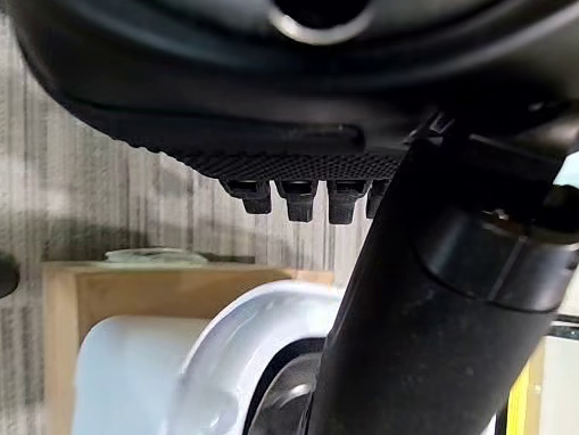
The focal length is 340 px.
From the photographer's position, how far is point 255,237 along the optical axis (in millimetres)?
821

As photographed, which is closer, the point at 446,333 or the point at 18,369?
the point at 446,333

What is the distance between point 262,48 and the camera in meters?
0.054

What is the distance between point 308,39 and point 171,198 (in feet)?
2.150

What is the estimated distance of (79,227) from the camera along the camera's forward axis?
0.575 metres

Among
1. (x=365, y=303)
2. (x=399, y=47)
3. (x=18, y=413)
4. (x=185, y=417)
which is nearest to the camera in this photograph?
(x=399, y=47)

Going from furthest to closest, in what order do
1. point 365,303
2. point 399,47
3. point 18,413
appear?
point 18,413 > point 365,303 > point 399,47

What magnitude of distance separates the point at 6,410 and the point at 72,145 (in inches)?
15.40

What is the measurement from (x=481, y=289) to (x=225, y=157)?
0.062m

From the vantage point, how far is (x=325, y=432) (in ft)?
0.261

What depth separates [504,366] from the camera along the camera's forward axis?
0.205 ft

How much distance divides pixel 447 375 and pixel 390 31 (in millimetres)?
63

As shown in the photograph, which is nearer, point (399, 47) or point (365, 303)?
point (399, 47)

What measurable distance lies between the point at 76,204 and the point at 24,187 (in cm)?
6.6

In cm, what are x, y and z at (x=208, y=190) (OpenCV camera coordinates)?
(-16.1, -5.2, 71.7)

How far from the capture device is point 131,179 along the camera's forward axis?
618 mm

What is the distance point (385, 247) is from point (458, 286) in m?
0.015

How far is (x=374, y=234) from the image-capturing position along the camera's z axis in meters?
0.069

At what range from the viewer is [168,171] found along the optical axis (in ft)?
2.155

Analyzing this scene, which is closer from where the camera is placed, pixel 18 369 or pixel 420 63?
pixel 420 63

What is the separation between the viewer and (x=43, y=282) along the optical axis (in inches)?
21.20

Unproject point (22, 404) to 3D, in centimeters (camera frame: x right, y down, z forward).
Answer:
(-38.3, 27.0, 51.5)

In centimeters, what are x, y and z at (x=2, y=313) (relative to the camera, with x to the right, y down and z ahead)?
(-39.3, 13.4, 50.6)
